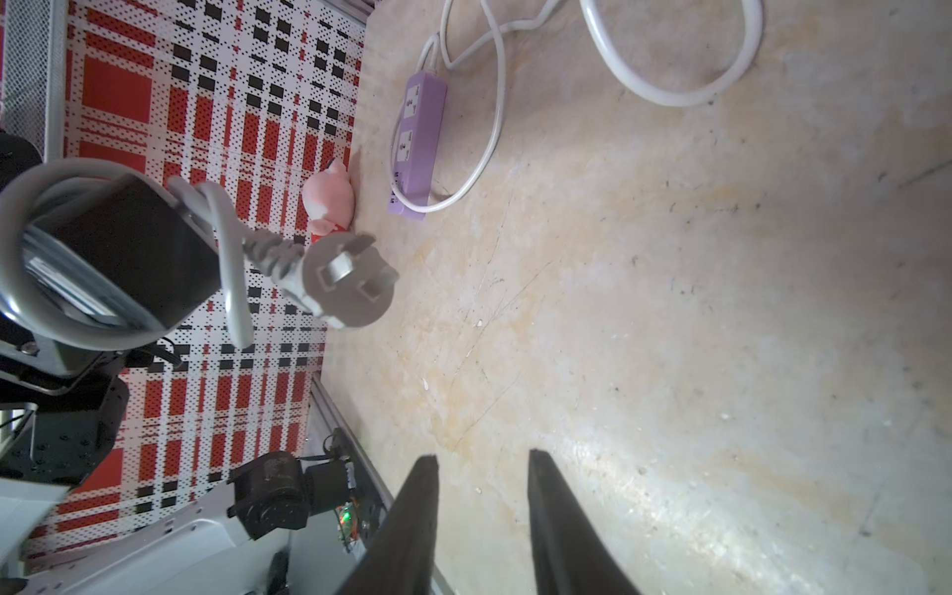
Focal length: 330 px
### Give the two-axis move, ignoring depth, that centers the gripper on the lilac socket bar located at column 417, row 145. Use inches. Format: JSON Count right and up as positive.
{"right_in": -3.1, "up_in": 2.2}

### Would a 8in advance of the TCP along its approach vector fall short of the lilac socket bar located at column 417, row 145? Format: JSON
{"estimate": true}

